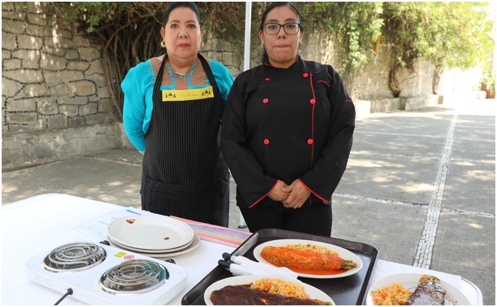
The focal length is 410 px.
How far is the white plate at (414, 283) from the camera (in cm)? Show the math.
Edges: (369, 294), (463, 294)
Real span ≈ 25.7 cm
Apparent span = 463 - 369 = 94 px
Depth = focal length · real span / apparent span = 410 · 25.7 / 94 = 112.1 cm
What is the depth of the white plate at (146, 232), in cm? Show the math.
Edges: (107, 232), (194, 233)
Real span ≈ 30.4 cm
Apparent span = √((194 - 107)² + (233 - 232)²) = 87 px
Depth = focal length · real span / apparent span = 410 · 30.4 / 87 = 143.3 cm
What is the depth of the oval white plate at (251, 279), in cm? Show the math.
Edges: (203, 295), (328, 295)
Real span ≈ 32.7 cm
Apparent span = 328 - 203 = 125 px
Depth = focal length · real span / apparent span = 410 · 32.7 / 125 = 107.3 cm
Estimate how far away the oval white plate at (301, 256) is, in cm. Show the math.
Edges: (253, 252), (362, 265)
Real span ≈ 34.5 cm
Apparent span = √((362 - 253)² + (265 - 252)²) = 110 px
Depth = focal length · real span / apparent span = 410 · 34.5 / 110 = 128.6 cm
